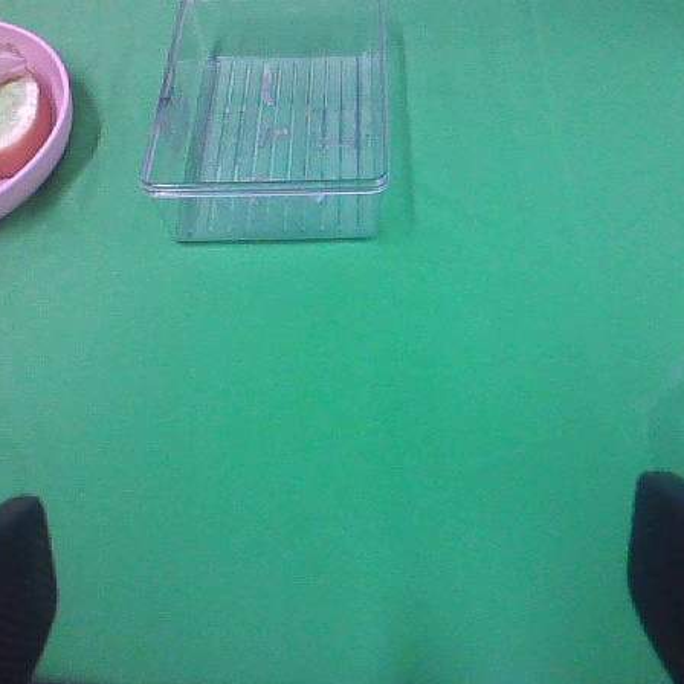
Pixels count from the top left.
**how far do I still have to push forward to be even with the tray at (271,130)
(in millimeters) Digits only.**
401

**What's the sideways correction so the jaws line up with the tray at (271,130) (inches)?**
1.1 left

